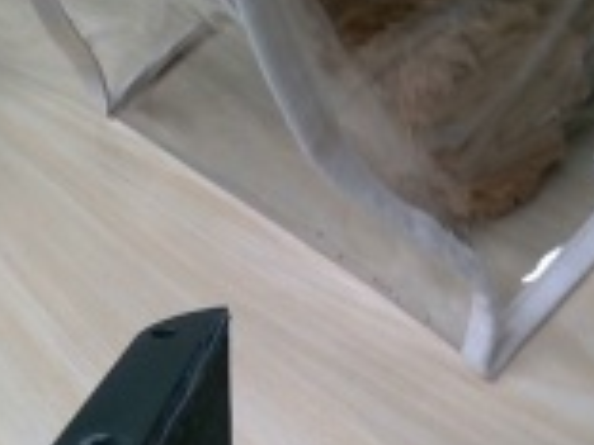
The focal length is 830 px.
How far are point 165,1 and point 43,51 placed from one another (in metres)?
0.07

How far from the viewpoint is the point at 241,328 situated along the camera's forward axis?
0.28 metres

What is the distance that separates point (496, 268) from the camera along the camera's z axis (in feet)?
0.83

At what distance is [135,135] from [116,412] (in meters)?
0.31

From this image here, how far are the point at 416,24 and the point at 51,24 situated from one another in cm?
21.3

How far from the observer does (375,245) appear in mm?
279

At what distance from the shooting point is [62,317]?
1.036 feet

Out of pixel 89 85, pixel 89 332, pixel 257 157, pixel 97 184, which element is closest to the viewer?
pixel 89 332

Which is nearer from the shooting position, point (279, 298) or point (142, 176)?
point (279, 298)

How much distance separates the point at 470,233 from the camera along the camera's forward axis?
0.875ft

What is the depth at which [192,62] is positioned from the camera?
0.40 m

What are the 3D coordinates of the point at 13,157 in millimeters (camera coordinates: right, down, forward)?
(-133, -29, 407)

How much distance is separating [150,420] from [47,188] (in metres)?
0.32

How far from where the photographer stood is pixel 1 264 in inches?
13.93

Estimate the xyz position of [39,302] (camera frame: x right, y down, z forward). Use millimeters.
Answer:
(-99, 32, 327)

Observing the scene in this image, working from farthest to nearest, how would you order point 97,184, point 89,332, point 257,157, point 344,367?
point 97,184
point 257,157
point 89,332
point 344,367

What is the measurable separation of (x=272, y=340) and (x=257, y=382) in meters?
0.02

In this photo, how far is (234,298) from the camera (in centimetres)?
28.8

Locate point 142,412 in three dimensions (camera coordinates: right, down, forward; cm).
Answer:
(-1.4, 1.8, 7.7)

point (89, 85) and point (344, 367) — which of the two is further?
point (89, 85)

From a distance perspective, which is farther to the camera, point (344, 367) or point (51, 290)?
point (51, 290)

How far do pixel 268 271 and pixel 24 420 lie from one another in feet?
0.32

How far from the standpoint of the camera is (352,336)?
0.26 metres
